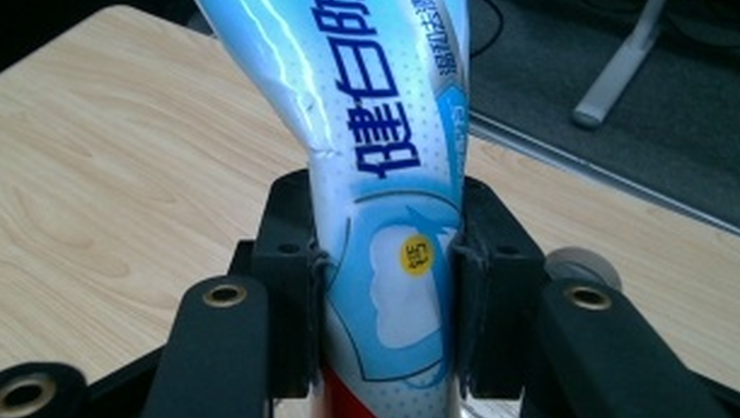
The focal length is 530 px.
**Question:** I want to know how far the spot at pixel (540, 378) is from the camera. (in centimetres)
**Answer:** 7.7

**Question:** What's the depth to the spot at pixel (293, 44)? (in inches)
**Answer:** 3.4

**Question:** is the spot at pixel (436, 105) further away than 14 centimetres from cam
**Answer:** No

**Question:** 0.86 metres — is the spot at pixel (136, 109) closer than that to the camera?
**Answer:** Yes

